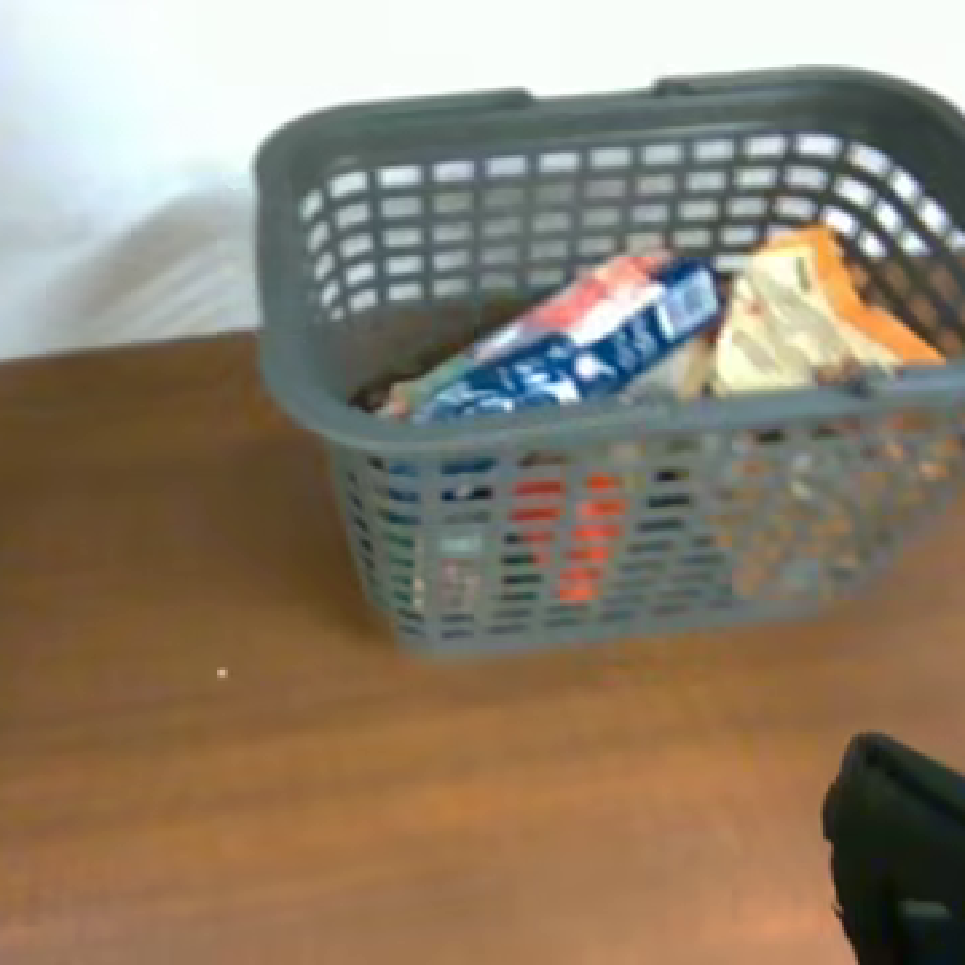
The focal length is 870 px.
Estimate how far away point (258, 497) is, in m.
0.708
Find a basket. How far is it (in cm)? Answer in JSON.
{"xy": [599, 521], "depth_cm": 45.6}
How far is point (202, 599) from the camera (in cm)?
64.7
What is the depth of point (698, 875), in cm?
51.4
